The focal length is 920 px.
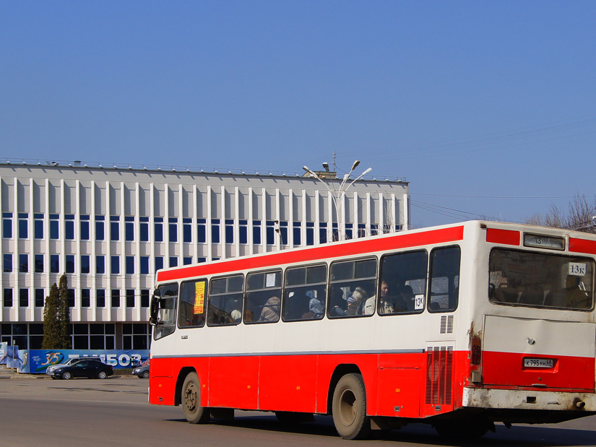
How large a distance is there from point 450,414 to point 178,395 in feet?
26.8

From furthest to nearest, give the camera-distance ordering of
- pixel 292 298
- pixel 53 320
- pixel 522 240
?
pixel 53 320 > pixel 292 298 > pixel 522 240

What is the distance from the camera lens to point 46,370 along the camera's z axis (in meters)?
64.9

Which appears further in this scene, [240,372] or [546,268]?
[240,372]

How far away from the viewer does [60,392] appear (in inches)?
1489

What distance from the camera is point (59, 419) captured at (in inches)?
779

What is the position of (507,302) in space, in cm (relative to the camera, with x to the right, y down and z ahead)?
(288, 109, 1263)

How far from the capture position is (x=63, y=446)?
13.6m

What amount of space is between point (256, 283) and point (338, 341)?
2812mm

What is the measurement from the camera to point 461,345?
1233 centimetres

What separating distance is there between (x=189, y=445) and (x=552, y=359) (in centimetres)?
549

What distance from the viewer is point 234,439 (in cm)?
1497

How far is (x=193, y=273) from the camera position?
19.2 metres

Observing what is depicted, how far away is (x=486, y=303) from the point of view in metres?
12.4

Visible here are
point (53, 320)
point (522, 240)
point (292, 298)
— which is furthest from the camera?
point (53, 320)

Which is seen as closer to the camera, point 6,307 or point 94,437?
point 94,437

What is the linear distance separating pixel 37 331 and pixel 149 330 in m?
9.32

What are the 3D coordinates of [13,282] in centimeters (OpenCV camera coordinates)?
(-2339, 487, 7594)

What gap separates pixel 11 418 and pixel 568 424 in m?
11.9

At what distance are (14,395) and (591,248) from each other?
26.3 meters

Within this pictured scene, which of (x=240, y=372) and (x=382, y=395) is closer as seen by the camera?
(x=382, y=395)

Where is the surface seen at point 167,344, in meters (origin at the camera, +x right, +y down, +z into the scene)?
(-2.78, 2.58, 19.69)

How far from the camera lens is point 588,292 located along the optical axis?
1339cm
